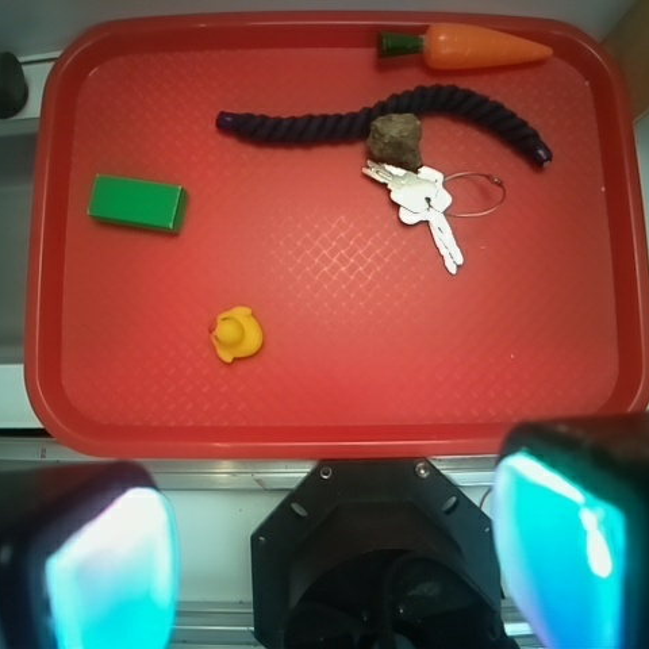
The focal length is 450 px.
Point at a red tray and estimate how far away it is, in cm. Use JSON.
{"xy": [331, 392], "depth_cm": 28.6}
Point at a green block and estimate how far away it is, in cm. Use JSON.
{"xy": [138, 204], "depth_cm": 27.7}
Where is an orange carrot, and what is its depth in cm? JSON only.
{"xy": [475, 46], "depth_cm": 29.2}
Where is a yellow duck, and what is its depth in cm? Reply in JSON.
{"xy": [235, 335], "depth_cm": 26.5}
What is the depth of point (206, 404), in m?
0.283
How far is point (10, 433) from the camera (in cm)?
28.2
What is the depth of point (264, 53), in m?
0.302
